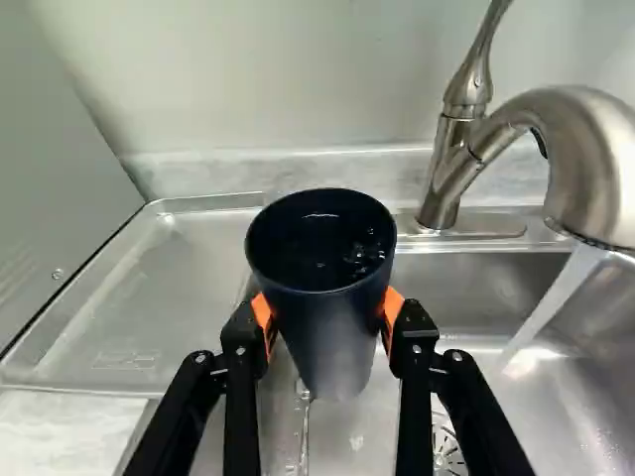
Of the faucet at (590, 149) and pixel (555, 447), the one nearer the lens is the faucet at (590, 149).
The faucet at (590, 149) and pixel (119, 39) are 51.1 centimeters apart.
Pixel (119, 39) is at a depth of 31.0 centimeters.
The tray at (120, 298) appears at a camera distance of 30.6 centimeters.
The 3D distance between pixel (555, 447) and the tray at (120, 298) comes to 60.8 centimeters.
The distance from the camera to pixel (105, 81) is 34.5 centimeters.
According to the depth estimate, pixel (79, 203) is 30.5 centimeters from the camera.
